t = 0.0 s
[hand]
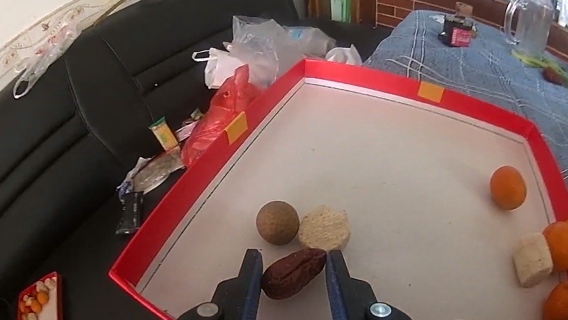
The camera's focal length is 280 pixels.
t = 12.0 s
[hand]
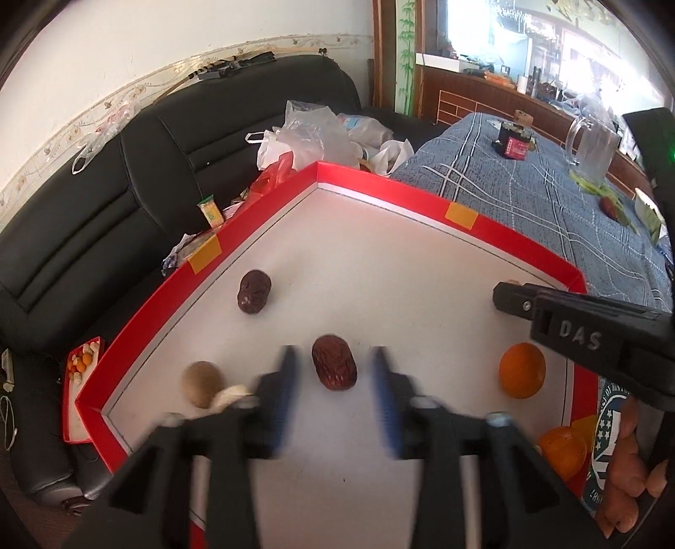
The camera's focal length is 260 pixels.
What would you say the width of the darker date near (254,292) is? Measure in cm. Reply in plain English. The darker date near (254,292) has a width of 1.7 centimetres.
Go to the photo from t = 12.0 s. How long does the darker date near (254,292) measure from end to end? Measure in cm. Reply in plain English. In the real world, the longest dimension of the darker date near (254,292) is about 2.5 centimetres.
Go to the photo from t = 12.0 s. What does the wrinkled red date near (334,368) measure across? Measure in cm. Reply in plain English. Edge to edge, the wrinkled red date near (334,368) spans 1.8 centimetres.
